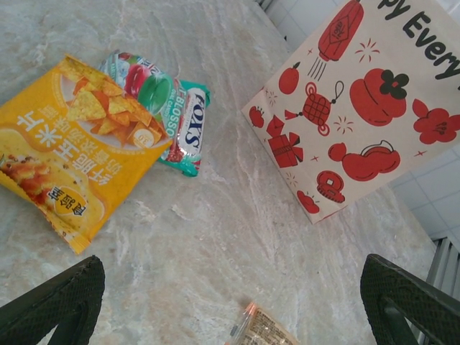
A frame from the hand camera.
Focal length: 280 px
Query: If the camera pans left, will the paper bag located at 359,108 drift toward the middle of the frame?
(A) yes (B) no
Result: B
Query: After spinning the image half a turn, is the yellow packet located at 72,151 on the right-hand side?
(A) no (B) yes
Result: B
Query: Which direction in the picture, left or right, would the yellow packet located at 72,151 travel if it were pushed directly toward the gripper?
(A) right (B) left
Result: A
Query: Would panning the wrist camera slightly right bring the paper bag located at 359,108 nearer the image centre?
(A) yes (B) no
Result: A
